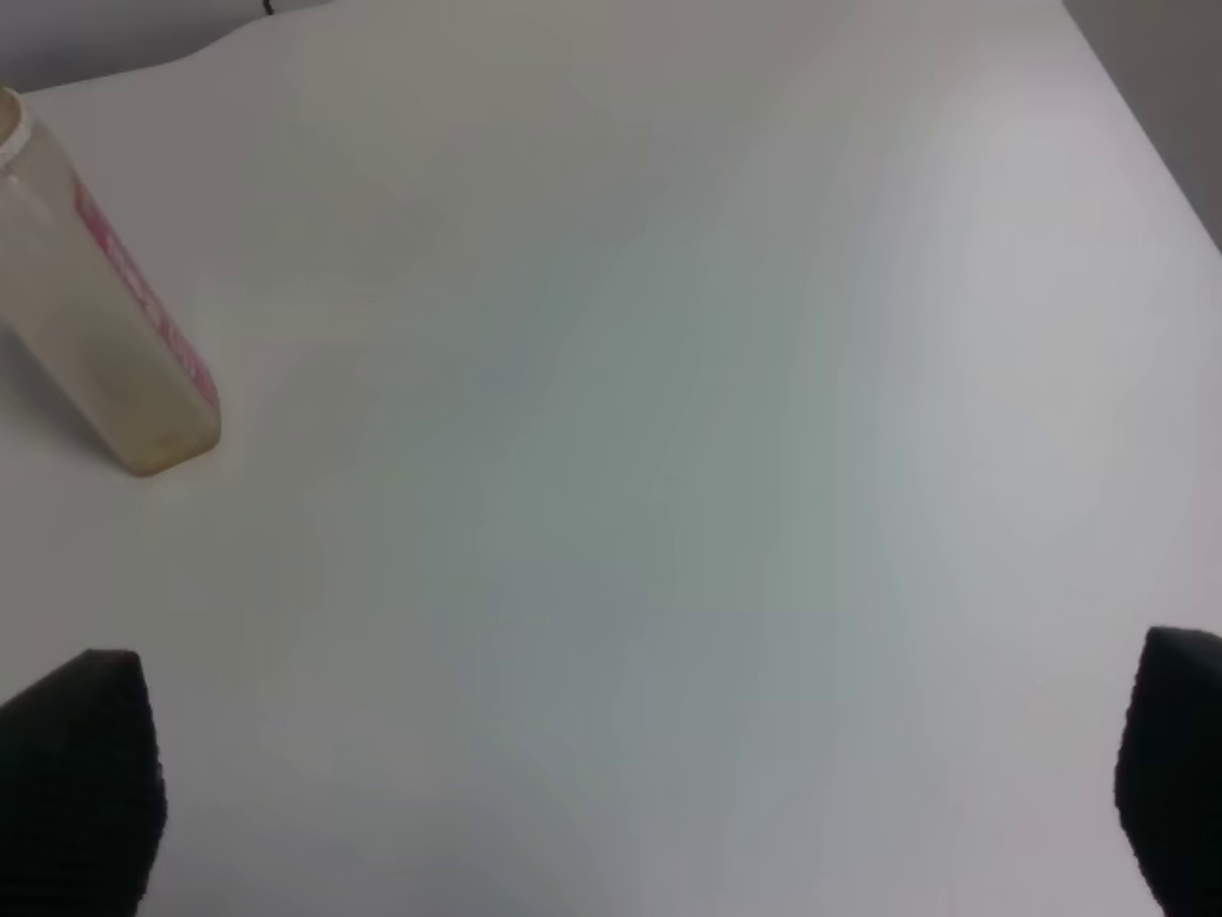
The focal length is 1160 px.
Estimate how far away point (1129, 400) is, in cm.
41.2
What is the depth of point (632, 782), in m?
0.343
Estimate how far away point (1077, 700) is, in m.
0.346
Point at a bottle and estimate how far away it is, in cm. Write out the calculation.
Position in the image: (79, 300)
Edges: (14, 328), (127, 253)
Apparent size = √((127 − 14)² + (328 − 253)²) = 136 px
Real size ≈ 4.2 cm
Distance = focal length × real size ÷ apparent size = 1160 × 4.2 ÷ 136 = 35.8 cm
